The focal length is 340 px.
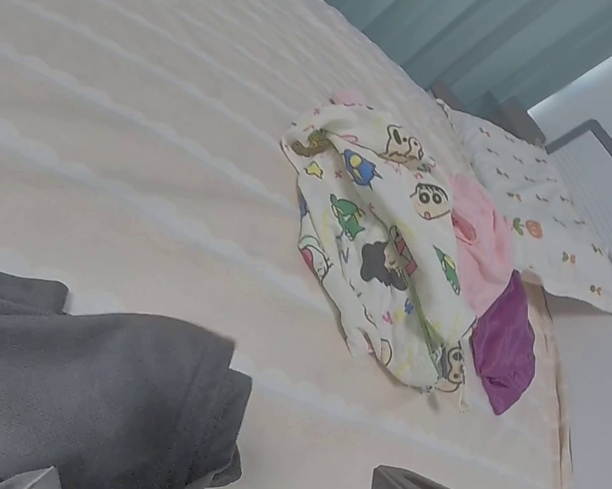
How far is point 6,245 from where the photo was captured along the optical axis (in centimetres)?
13.1

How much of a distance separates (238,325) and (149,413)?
87mm

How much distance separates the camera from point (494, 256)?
438 mm

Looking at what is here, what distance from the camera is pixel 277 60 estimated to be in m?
0.464

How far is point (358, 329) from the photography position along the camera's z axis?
0.271 metres

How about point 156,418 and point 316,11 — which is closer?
point 156,418

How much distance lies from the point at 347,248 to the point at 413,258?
0.177 ft

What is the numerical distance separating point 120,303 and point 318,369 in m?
0.147

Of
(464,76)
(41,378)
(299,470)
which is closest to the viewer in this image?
(41,378)

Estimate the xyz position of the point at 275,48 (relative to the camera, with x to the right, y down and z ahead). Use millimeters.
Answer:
(-32, -289, 484)

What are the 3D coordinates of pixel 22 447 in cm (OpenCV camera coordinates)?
(-10.5, 7.6, 8.4)

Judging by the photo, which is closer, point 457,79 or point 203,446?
point 203,446

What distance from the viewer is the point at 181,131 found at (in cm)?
26.1

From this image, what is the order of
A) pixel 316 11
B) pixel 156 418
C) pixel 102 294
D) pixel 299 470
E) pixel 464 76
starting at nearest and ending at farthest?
pixel 156 418 < pixel 102 294 < pixel 299 470 < pixel 316 11 < pixel 464 76

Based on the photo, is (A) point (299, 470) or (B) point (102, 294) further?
(A) point (299, 470)

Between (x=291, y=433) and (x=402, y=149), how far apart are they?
0.277 m

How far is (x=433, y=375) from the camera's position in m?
0.267

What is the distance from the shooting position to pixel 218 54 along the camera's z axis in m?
0.368

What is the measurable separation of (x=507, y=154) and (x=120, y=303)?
1149 millimetres

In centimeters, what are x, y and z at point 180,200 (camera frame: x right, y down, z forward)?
(-8.4, -3.2, 22.5)

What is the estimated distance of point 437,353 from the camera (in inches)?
10.62

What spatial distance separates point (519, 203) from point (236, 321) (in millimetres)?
845

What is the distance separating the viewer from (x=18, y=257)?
13.4cm
